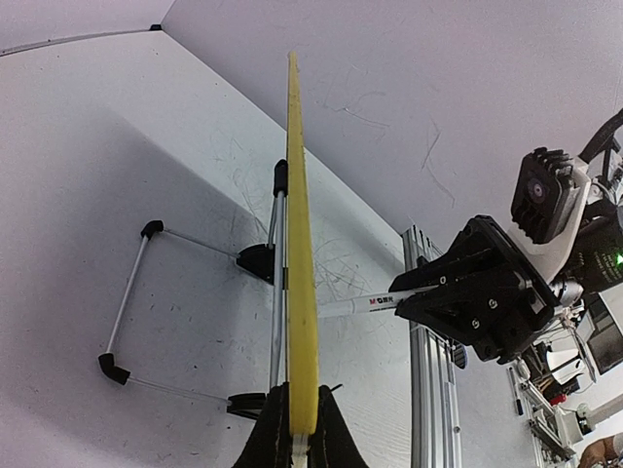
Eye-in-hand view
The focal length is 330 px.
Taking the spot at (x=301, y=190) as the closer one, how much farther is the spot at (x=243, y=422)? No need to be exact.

Approximately 133mm.

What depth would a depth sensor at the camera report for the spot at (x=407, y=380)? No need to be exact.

Approximately 415mm.

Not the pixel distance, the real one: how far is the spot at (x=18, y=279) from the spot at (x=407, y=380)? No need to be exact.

Approximately 460mm.

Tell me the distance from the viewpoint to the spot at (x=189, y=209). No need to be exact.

Approximately 344mm.

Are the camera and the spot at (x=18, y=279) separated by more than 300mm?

No.

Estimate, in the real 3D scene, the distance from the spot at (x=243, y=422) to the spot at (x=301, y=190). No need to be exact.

Approximately 221mm.

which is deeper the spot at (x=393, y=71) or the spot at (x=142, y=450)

The spot at (x=393, y=71).

